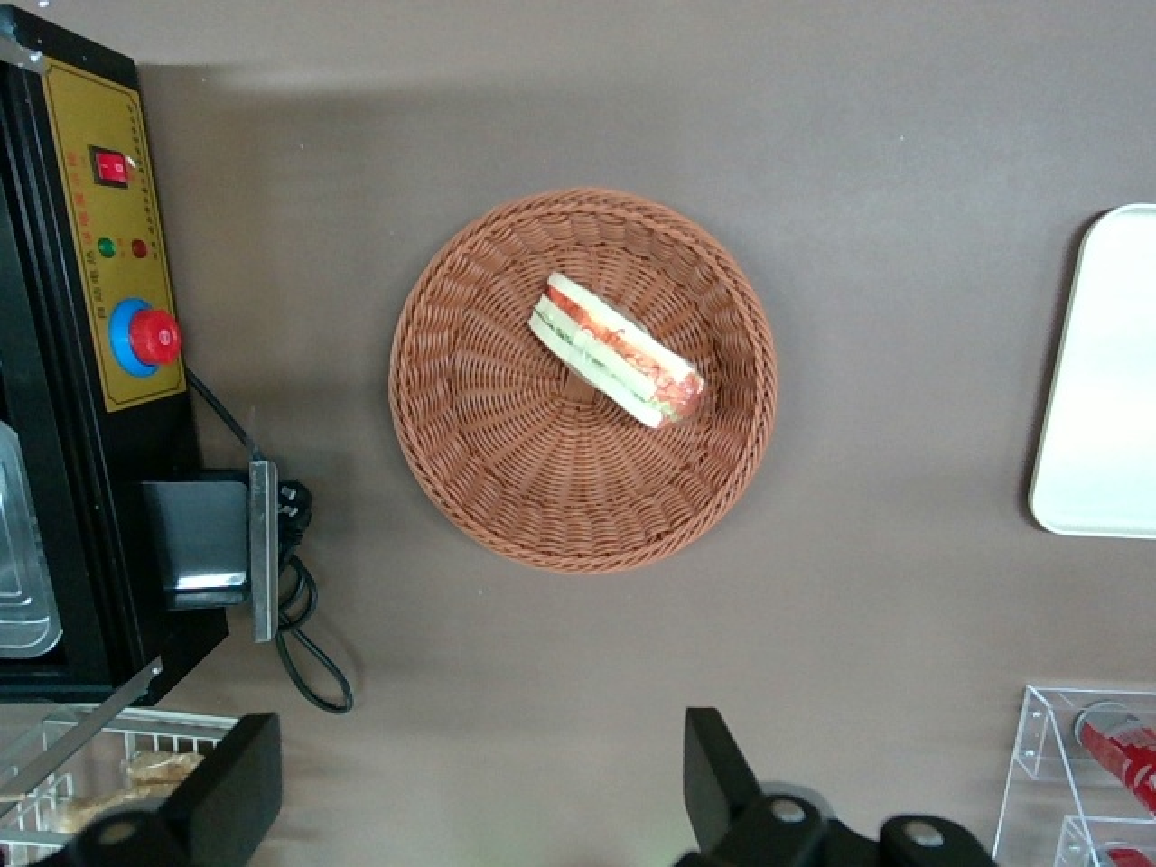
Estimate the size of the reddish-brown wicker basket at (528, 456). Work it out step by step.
Physical span ≈ 28.9 cm
Edges: (391, 381), (775, 381)
Span in the image = 775 - 391 = 384 px
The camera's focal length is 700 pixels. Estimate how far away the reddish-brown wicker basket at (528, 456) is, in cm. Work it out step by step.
Depth = focal length × physical span / span in the image = 700 × 28.9 / 384 = 52.7 cm
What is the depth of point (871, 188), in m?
0.537
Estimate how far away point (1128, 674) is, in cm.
62.3
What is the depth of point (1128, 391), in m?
0.561
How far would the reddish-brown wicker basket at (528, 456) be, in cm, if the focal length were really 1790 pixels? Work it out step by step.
Depth = focal length × physical span / span in the image = 1790 × 28.9 / 384 = 134.7 cm
